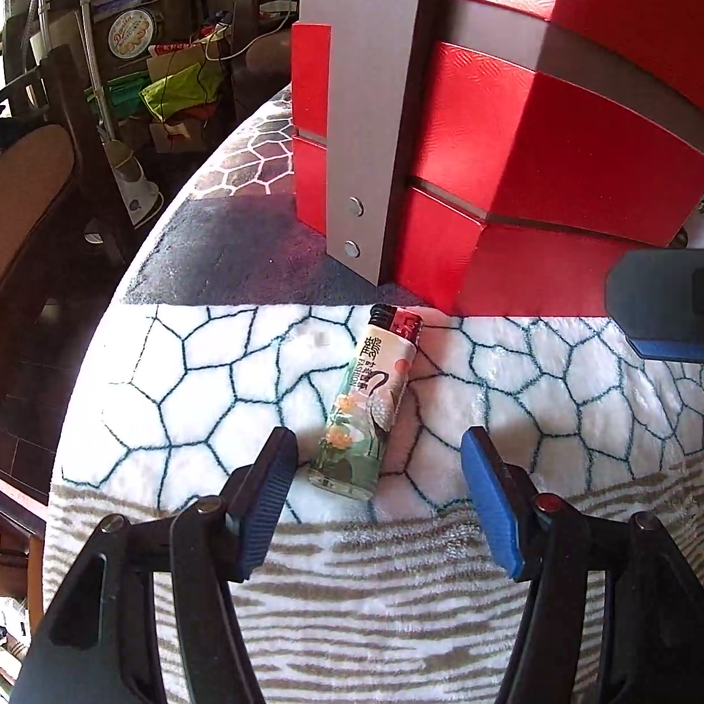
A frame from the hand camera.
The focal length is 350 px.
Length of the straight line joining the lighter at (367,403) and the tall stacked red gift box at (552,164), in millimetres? approx 106 mm
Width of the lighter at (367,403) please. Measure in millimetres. About 22 mm, judging by the image.
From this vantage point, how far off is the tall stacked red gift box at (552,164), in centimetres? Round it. It's roughly 10 cm from the lens.
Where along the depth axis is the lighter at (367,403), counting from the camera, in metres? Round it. It's 0.12 m away.
